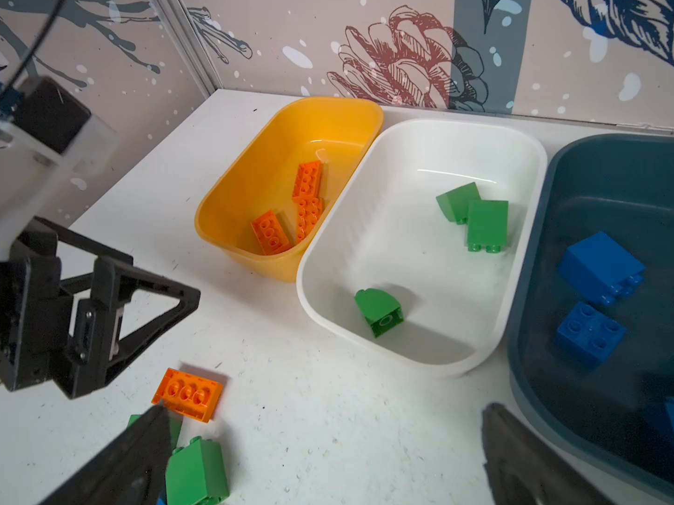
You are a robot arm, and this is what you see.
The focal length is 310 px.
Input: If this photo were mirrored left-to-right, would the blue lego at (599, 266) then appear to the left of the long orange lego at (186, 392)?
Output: yes
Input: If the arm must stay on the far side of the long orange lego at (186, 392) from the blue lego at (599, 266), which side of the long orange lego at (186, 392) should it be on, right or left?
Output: left
